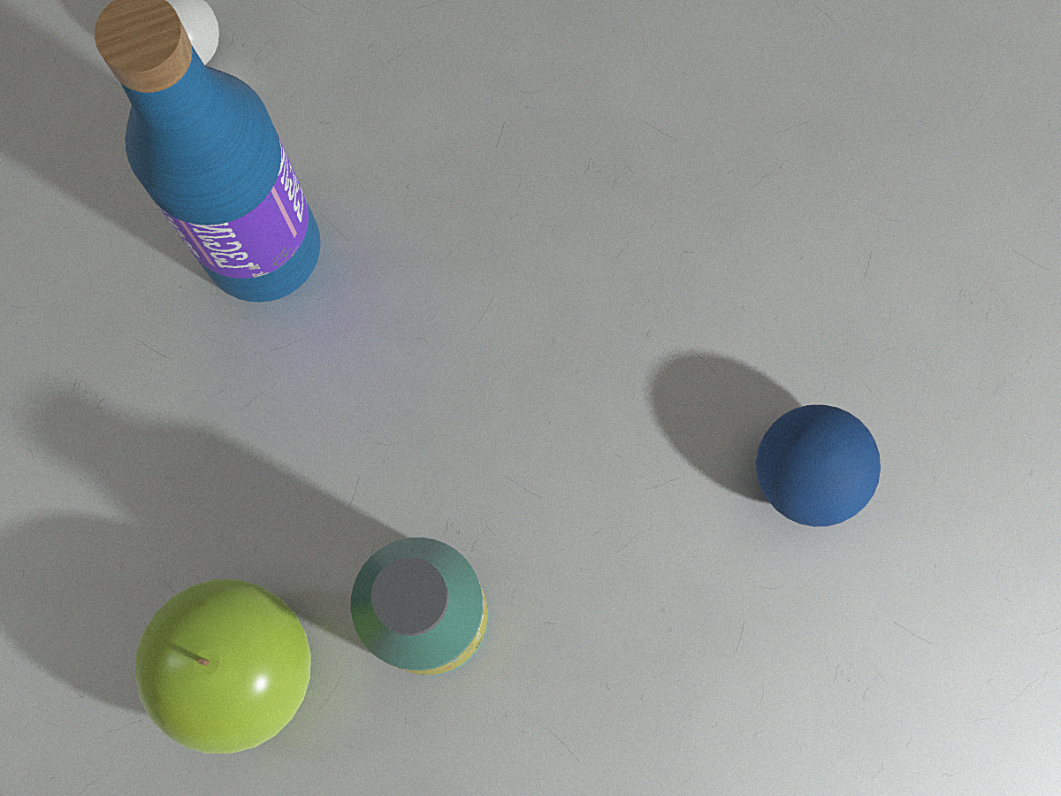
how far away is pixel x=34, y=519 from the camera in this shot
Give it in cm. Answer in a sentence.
The depth of pixel x=34, y=519 is 70.3 centimetres.
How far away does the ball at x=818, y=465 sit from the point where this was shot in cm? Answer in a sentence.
The z-distance from the camera to the ball at x=818, y=465 is 65.0 centimetres.
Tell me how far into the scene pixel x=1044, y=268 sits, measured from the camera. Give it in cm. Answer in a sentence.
The picture puts pixel x=1044, y=268 at a depth of 72.8 centimetres.
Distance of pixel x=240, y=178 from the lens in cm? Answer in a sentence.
In this image, the depth of pixel x=240, y=178 is roughly 58.7 centimetres.
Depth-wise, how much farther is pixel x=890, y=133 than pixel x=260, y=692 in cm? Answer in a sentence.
The additional distance from the camera to pixel x=890, y=133, beyond pixel x=260, y=692, is 12.1 centimetres.
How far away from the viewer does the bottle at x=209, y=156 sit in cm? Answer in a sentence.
The distance from the camera to the bottle at x=209, y=156 comes out to 56.9 centimetres.
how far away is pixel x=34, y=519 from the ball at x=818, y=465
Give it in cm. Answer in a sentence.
Measured in 3D, the distance from the ball at x=818, y=465 to pixel x=34, y=519 is 37.1 centimetres.
